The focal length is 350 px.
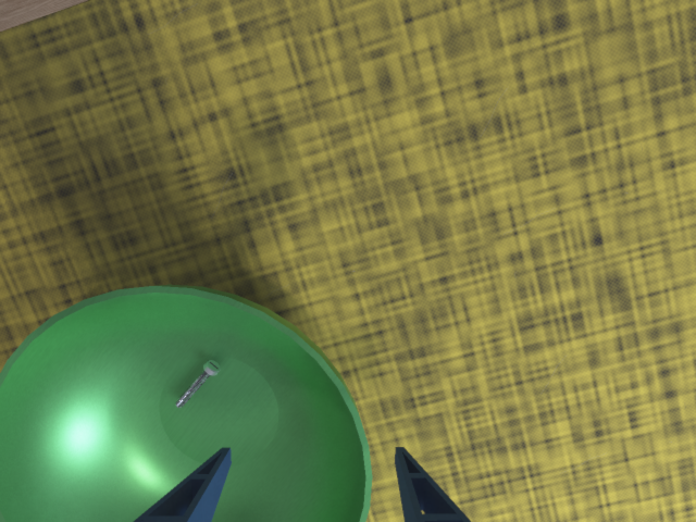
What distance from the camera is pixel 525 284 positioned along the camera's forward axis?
0.673ft

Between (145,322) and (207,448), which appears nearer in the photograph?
(145,322)

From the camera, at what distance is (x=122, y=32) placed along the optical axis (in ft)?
0.62

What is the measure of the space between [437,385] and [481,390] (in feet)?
0.09

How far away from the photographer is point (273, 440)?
0.22 meters

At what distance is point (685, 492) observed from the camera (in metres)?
0.22

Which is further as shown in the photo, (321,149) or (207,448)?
(207,448)

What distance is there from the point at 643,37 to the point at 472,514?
0.971 ft

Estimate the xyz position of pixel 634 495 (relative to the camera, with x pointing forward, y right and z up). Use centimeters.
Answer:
(22.4, 18.3, -15.0)

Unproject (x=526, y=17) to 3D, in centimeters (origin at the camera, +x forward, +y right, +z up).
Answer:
(18.4, 9.4, 12.7)

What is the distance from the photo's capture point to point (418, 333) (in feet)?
0.69

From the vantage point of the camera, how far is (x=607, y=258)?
0.20 m

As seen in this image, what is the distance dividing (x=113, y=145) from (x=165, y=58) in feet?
0.18

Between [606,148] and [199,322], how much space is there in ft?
0.81

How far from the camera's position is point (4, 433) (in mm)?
171

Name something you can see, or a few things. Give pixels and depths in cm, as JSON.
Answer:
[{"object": "bowl", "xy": [131, 431], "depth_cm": 21.6}, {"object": "bolt", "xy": [200, 380], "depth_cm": 20.7}]

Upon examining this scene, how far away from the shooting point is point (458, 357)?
213 mm
